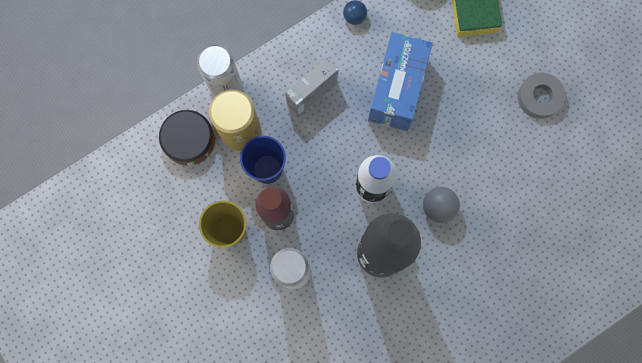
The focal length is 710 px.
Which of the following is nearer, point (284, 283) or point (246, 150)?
point (284, 283)

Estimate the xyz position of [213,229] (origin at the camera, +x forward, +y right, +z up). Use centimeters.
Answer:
(110.3, -16.7, -7.5)

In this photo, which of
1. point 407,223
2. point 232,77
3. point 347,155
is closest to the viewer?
point 407,223

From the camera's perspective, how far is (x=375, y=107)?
107.8cm

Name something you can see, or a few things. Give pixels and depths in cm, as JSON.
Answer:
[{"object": "ball", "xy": [440, 205], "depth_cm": 106.7}]

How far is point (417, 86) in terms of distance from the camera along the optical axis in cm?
108.3

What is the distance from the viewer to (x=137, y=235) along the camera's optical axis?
1.118 meters

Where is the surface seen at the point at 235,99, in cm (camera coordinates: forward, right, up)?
(103.1, -12.4, 12.0)

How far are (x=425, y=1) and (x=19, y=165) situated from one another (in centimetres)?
138.8

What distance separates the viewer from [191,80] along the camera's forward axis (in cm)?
209.8

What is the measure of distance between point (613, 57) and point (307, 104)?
511mm

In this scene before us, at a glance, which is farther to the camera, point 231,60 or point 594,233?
point 594,233

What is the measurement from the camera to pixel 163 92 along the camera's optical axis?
209.2 centimetres

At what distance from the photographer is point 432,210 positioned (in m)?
1.073

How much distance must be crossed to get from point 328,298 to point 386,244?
0.865ft

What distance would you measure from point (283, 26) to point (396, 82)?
111.2 centimetres

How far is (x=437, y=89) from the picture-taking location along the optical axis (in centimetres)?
115.8

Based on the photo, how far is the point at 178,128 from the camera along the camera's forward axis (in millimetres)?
1113
